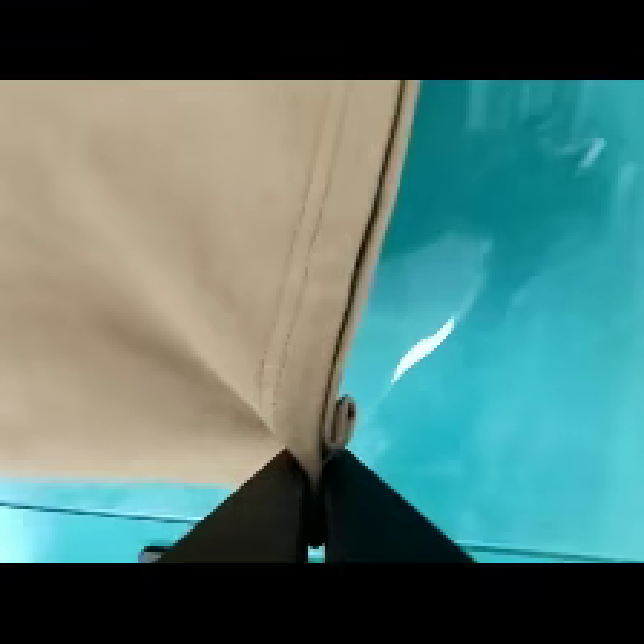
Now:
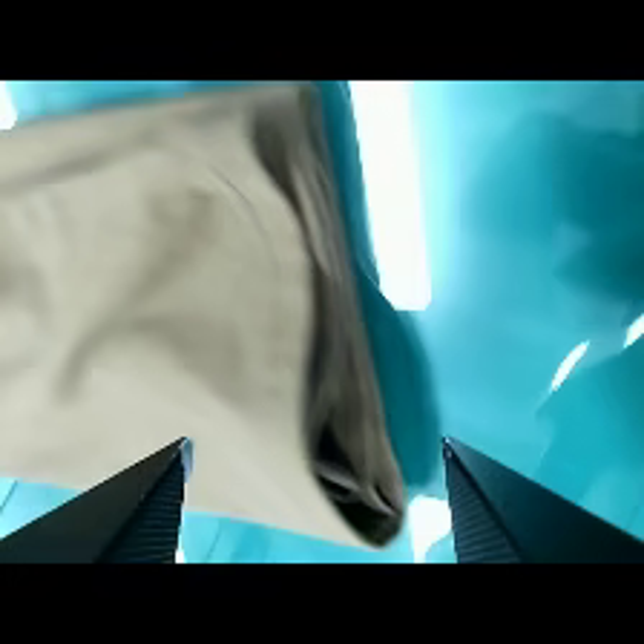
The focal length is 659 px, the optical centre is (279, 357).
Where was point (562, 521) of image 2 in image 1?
on the gripper
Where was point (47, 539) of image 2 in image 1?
on the gripper
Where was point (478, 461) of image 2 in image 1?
on the gripper
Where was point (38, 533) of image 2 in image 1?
on the gripper
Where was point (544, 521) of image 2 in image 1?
on the gripper
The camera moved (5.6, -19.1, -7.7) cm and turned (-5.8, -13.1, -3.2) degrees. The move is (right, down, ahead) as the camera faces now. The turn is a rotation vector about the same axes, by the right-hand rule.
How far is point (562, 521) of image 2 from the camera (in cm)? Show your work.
In image 1: it moves with the camera, so can't triangulate
Depth by eye ≈ 12.1 cm
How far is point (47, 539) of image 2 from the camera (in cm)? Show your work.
In image 1: it moves with the camera, so can't triangulate
Depth by eye ≈ 11.0 cm
